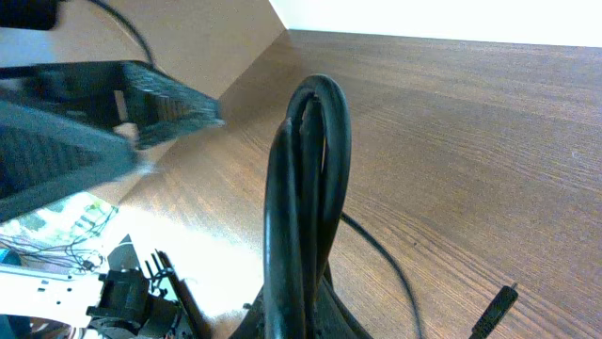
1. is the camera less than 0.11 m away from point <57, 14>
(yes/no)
No.
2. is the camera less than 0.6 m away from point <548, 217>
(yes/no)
Yes.
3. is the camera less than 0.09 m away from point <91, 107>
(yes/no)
No.
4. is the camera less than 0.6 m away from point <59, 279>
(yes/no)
Yes.
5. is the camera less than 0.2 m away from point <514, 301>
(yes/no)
No.
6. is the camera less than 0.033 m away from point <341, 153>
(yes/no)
No.
